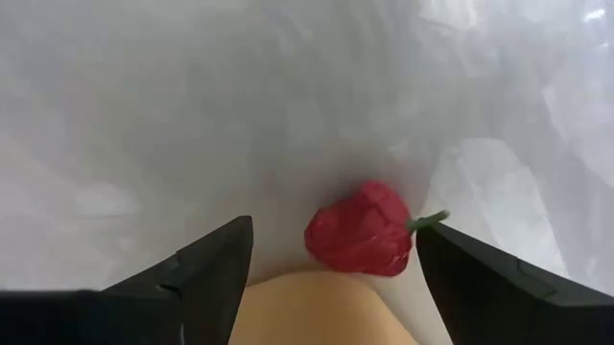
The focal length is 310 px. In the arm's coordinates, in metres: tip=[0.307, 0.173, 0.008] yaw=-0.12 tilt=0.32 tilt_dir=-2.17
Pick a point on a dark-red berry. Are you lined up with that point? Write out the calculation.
Dark-red berry: at (364, 233)
Where the gripper would land: (337, 227)
Offset right in the image: about 0.008 m
Offset up in the image: about 0.005 m
Image right, in the arm's axes = (cos(yaw), sin(yaw)) = (cos(-0.12), sin(-0.12)) = (0.993, -0.120)
Image up, in the arm's axes = (-sin(yaw), cos(yaw)) = (0.120, 0.993)
Move = offset right * image right + offset up * image up = 0.008 * (0.993, -0.120) + 0.005 * (0.120, 0.993) = (0.009, 0.004) m
New position = tip + move = (0.307, 0.173) + (0.009, 0.004) = (0.316, 0.177) m
Distance to move = sqrt(0.009^2 + 0.004^2) = 0.010 m
Lined up (within 0.02 m)? 0.010 < 0.02, so yes
